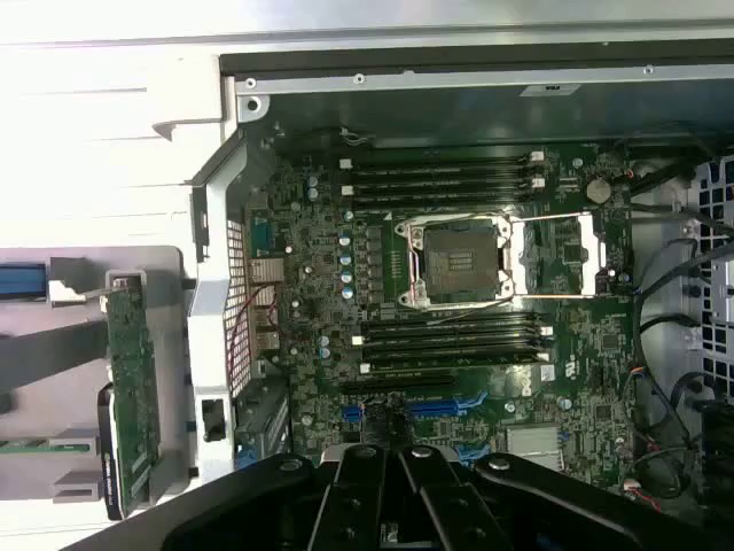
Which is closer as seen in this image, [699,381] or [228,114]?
[228,114]

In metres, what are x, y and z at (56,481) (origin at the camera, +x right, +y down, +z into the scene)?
(-0.256, 0.166, 0.369)

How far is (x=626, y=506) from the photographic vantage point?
0.275 ft

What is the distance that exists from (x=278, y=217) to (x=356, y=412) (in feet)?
0.544

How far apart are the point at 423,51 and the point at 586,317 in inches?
10.19

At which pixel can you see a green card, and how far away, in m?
(132, 402), 0.313 m

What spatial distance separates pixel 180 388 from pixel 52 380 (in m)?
0.105

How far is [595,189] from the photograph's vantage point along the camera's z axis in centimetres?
35.8

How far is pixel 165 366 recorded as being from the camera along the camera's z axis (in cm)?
37.2

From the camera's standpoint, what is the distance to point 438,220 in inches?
14.01

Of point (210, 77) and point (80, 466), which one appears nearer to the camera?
point (210, 77)

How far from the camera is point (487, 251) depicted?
359 millimetres

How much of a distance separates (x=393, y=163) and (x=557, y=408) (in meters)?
0.238

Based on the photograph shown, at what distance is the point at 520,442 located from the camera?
0.363 m

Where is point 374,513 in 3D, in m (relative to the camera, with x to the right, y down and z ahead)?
(0.002, 0.042, 0.080)

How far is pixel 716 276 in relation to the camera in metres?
0.295

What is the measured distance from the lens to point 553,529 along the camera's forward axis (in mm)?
89

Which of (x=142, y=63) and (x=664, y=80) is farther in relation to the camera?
(x=142, y=63)
